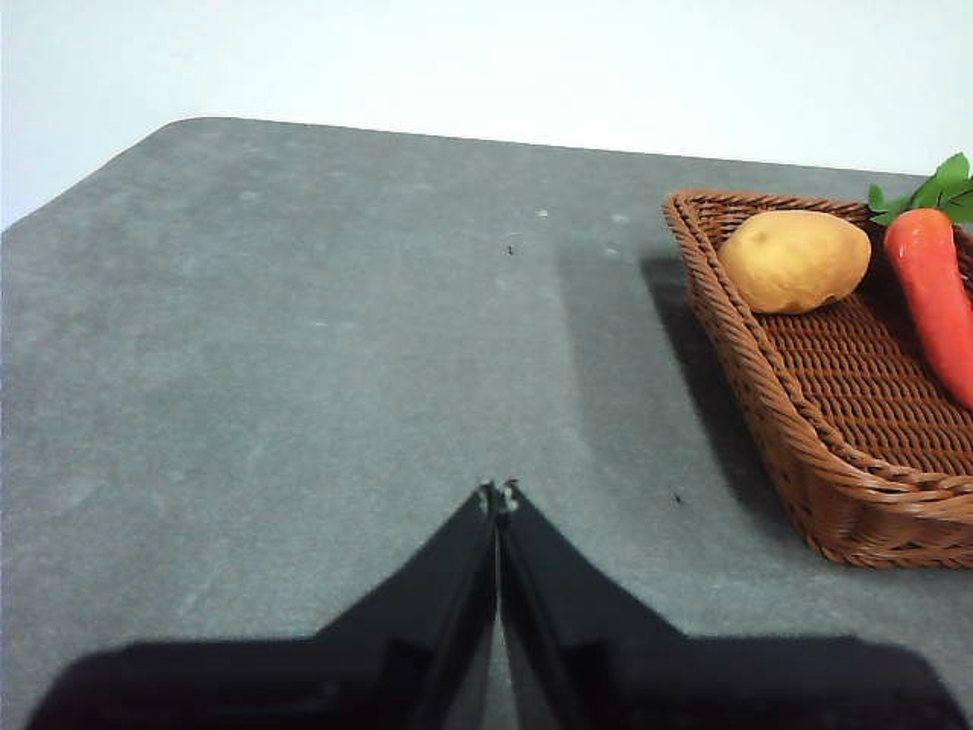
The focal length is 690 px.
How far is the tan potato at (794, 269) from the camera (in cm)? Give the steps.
Actual size ≈ 6.0 cm
Endpoints: (794, 210), (794, 312)
Apparent size = 312 − 210 = 102 px
Distance from the camera = focal length × actual size / apparent size = 690 × 6.0 / 102 = 40.6 cm
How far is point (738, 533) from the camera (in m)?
0.29
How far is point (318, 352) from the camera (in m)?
0.37
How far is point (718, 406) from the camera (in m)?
0.36
